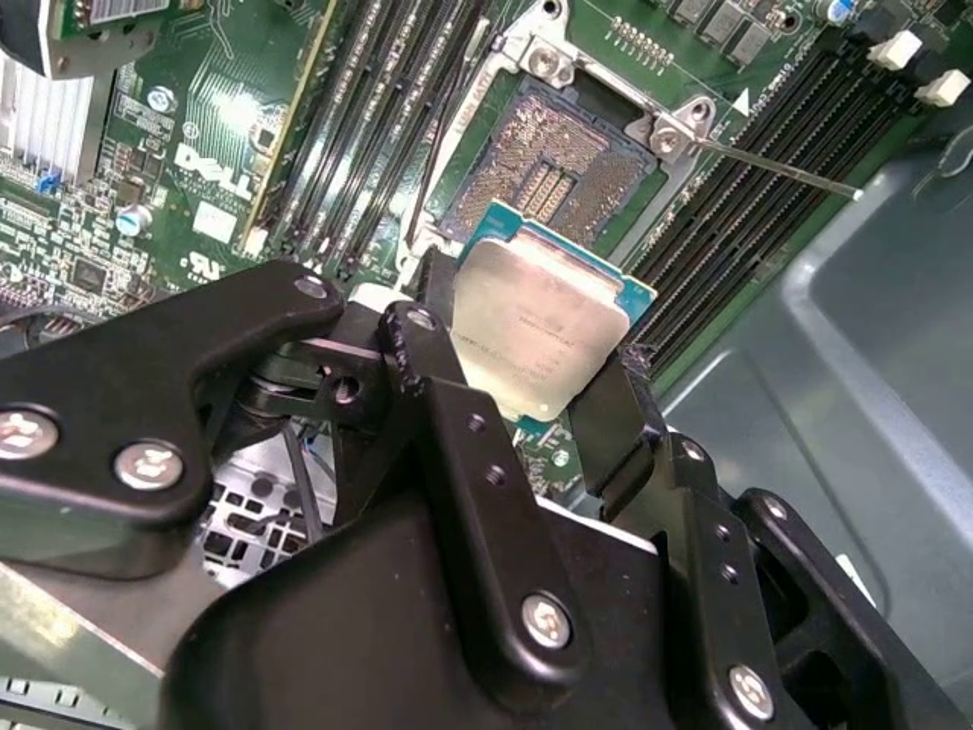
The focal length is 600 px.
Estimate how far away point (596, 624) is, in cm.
7.5
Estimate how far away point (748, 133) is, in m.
0.190
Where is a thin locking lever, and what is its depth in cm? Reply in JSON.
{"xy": [776, 169], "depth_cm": 19.0}
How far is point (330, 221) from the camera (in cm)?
20.8
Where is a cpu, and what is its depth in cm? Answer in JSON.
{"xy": [540, 320], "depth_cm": 14.4}
